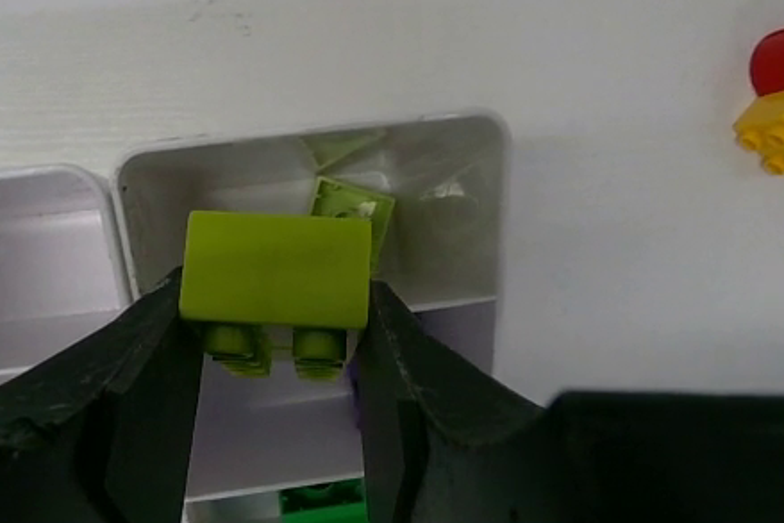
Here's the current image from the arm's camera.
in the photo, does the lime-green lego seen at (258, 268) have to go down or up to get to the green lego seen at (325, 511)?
down
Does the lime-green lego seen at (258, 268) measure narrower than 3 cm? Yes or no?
yes
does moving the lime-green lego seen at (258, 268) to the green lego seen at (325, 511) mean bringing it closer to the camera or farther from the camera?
farther
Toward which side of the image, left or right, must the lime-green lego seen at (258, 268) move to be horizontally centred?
right
